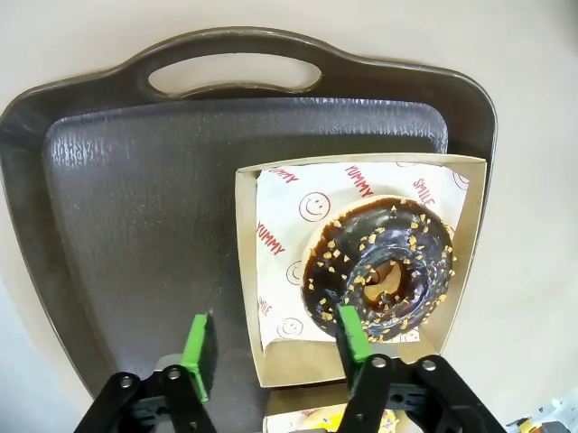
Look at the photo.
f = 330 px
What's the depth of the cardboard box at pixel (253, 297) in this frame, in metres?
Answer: Maybe 0.189 metres.
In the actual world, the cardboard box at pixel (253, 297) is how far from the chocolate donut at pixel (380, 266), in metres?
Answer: Around 0.075 metres.
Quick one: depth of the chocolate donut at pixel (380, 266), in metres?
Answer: Roughly 0.172 metres.
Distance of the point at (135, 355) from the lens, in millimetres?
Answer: That's 232 millimetres.
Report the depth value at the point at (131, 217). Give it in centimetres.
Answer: Maybe 18.6 centimetres.
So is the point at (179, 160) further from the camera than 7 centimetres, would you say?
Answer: yes
